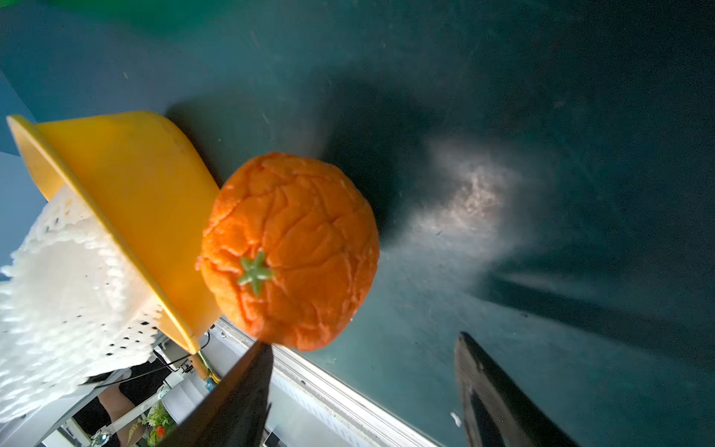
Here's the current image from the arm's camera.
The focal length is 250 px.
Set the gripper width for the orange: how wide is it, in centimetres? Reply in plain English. Approximately 6.1 centimetres.
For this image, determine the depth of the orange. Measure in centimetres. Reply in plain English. 7.9 centimetres.
